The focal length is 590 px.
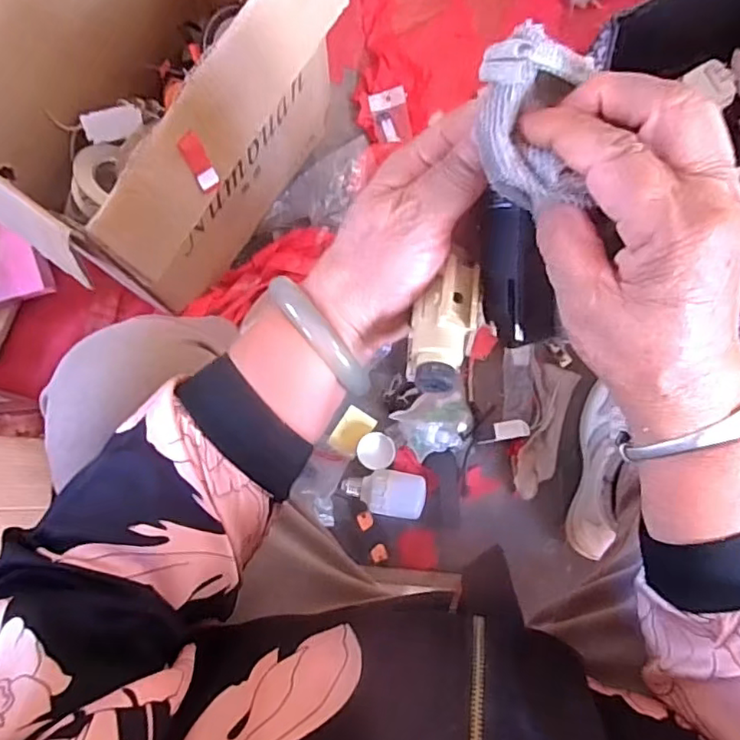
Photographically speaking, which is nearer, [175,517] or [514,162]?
[514,162]

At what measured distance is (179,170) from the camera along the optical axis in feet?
1.807

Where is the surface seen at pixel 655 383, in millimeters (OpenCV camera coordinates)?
(108, 7, 229)

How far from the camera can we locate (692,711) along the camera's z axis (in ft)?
0.865

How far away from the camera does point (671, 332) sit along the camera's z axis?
8.53 inches

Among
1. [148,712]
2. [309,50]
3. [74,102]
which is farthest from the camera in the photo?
[74,102]

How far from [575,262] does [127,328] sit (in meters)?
0.287

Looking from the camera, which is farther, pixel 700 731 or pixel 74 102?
pixel 74 102

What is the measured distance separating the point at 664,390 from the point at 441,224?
11.5 cm

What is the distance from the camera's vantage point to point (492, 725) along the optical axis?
8.50 inches

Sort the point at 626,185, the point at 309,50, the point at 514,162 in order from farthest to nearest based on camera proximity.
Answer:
the point at 309,50, the point at 514,162, the point at 626,185

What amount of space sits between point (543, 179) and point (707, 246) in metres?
0.063

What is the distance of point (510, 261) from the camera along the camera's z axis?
27.5 cm

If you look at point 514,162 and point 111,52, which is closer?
point 514,162

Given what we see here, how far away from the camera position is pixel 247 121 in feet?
1.969

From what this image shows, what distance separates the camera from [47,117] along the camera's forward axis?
67.0 cm

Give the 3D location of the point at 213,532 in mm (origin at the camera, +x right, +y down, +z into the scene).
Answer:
(-79, 84, 286)

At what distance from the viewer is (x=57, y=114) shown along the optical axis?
68.1 centimetres

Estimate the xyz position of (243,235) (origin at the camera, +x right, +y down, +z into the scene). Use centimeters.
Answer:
(-16.7, -16.8, 78.9)

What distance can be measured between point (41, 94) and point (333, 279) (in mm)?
551

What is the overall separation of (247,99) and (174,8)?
278mm

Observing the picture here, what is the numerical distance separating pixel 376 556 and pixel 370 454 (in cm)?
13.7

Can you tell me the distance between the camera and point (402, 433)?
0.796 metres
